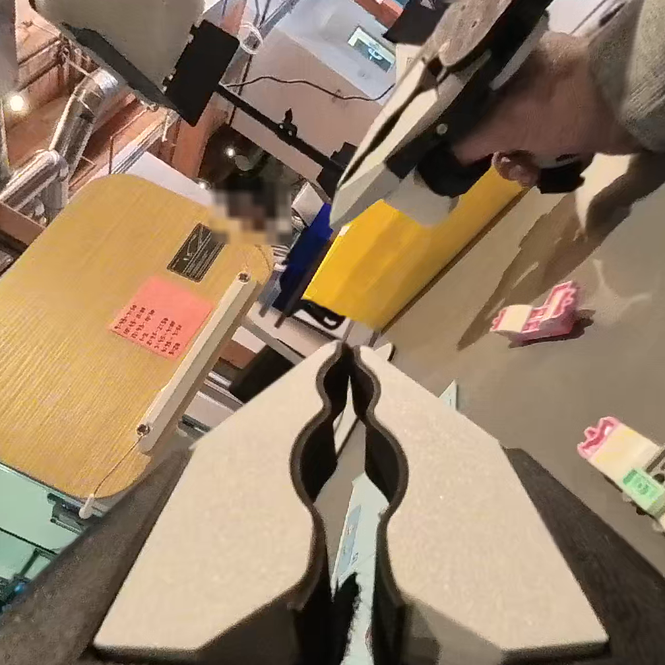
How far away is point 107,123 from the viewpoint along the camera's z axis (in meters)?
5.439

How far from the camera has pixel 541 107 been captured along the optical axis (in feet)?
0.903

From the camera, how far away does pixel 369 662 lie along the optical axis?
22.7cm

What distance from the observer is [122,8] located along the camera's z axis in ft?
2.987

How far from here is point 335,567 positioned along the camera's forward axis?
1.106ft

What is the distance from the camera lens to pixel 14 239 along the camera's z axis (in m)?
3.086

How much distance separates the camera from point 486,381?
0.301m

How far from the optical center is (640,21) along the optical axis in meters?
0.246
